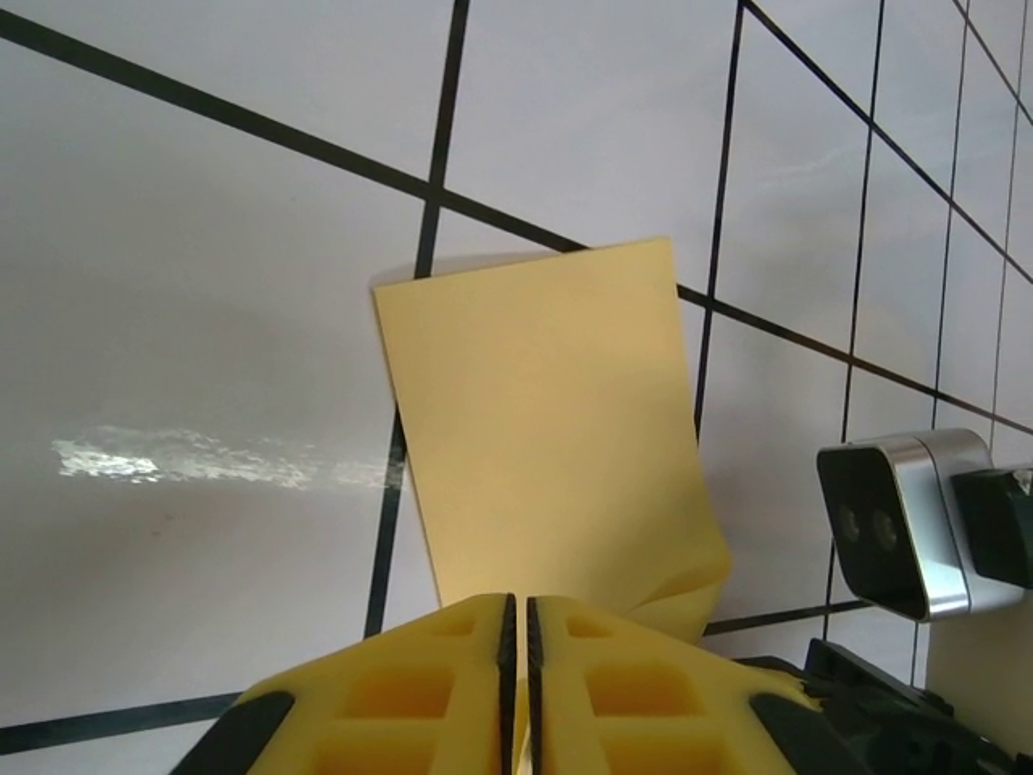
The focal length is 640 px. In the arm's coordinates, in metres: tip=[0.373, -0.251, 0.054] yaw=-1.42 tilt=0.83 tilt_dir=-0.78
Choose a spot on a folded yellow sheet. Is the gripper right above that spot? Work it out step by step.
Folded yellow sheet: at (549, 420)
Going straight down, the gripper lands at: (377, 562)
Gap right in the image ≈ 0.045 m
Gap up in the image ≈ 0.026 m
Image right, in the arm's axes = (cos(yaw), sin(yaw)) = (cos(-1.42), sin(-1.42)) = (0.150, -0.989)
Image up, in the arm's axes = (-sin(yaw), cos(yaw)) = (0.989, 0.150)
Move = gap right * image right + gap up * image up = 0.045 * (0.150, -0.989) + 0.026 * (0.989, 0.150) = (0.032, -0.041) m
New position = tip + move = (0.373, -0.251) + (0.032, -0.041) = (0.405, -0.292) m
Distance to move = sqrt(0.032^2 + (-0.041)^2) = 0.052 m
Lined up (within 0.02 m)? 0.052 >= 0.02, so no
